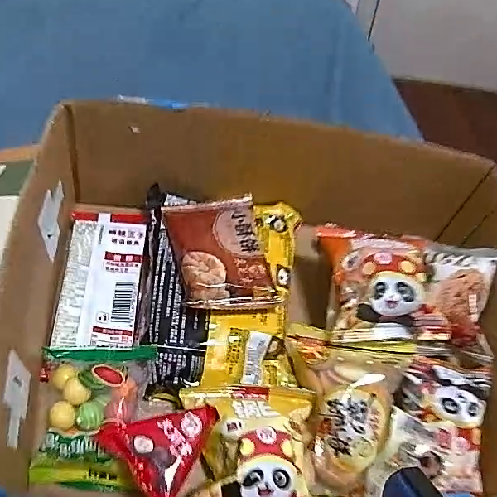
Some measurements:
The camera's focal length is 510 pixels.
Q: A puck slides from the orange panda packet at pixel (385, 281) horizontally toward the left border of the image. Will it go over the image's central vertical line?
1: no
2: yes
A: 2
Q: If the white-and-red packet at pixel (99, 281) were nudged slightly to the right in the image, would the gap between it and the orange panda packet at pixel (385, 281) in the photo shrink?
1: no
2: yes
A: 2
Q: If a robot misplaced the white-and-red packet at pixel (99, 281) onto the yellow panda packet at pixel (262, 451)'s location, which direction in the image fixes it, left or right?
1: left
2: right
A: 1
Q: If a cloth is pulled across the picture starting from the right edge, which gets covered first: the red triangular packet at pixel (166, 446) or the yellow panda packet at pixel (262, 451)?
1: the yellow panda packet
2: the red triangular packet
A: 1
